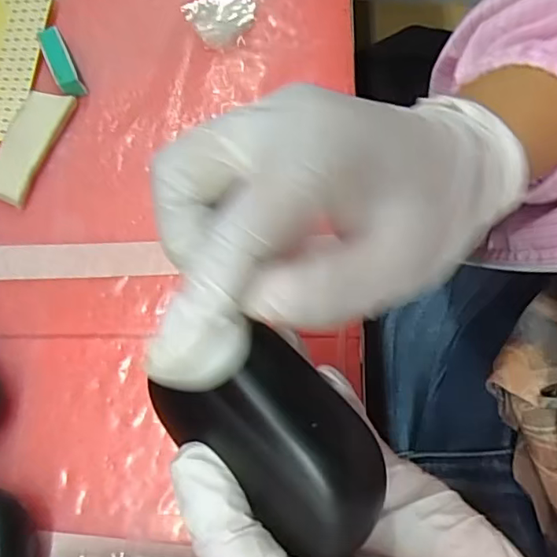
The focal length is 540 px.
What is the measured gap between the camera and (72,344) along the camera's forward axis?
0.898 ft

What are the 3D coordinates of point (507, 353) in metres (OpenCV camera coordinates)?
(0.110, 0.036, 0.257)

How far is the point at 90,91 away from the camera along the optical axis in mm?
318

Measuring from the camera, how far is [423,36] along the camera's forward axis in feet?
1.646

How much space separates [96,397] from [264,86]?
0.198 metres

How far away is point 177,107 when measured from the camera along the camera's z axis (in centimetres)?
31.4

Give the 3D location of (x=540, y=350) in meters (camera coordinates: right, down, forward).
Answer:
(0.123, 0.034, 0.253)

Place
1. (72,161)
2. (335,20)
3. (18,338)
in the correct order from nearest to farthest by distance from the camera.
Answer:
(18,338)
(72,161)
(335,20)

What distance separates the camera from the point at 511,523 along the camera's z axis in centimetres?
28.9

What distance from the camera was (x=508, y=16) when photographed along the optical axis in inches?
9.73

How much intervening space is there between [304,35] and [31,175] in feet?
0.600

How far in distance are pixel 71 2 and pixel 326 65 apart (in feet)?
0.546

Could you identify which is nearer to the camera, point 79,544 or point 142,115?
point 79,544

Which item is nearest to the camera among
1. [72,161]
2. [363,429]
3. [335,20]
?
[363,429]

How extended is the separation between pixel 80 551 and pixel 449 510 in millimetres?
169

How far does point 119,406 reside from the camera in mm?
265

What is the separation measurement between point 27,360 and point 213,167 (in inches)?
6.89

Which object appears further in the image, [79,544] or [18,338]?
[18,338]

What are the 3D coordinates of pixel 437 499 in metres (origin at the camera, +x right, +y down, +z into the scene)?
(0.053, 0.074, 0.179)

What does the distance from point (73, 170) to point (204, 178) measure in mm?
179

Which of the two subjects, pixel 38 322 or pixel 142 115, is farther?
pixel 142 115

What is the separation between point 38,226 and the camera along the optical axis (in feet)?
0.963

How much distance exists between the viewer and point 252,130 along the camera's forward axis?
0.157 m
